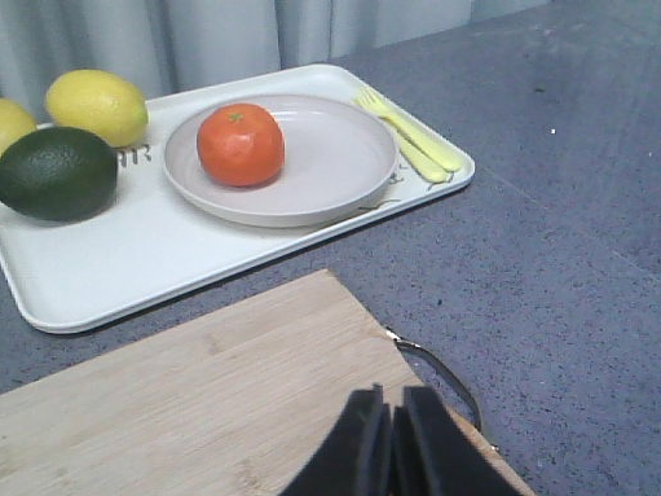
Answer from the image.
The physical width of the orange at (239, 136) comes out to 6.8 cm.
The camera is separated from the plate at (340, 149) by 60.0 cm.
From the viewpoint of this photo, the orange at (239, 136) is 50.0 cm away.
